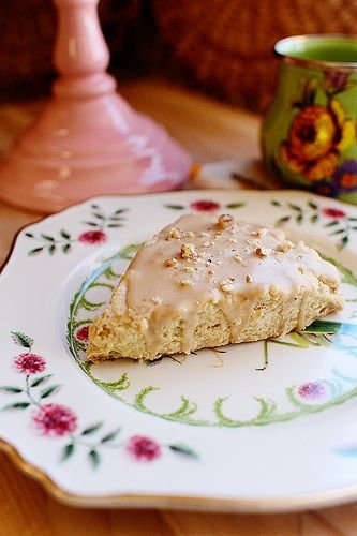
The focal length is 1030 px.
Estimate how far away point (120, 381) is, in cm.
41.2
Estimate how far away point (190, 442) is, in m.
0.375
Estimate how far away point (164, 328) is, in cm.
41.7
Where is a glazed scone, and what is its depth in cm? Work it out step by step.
Location: (213, 289)
Opposite edges: (91, 326), (333, 266)
Apparent span = √((333 - 91)² + (326 - 266)²) = 249 px
Actual span ≈ 10.5 cm
Distance from the camera = focal length × actual span / apparent span = 1030 × 10.5 / 249 = 43.4 cm
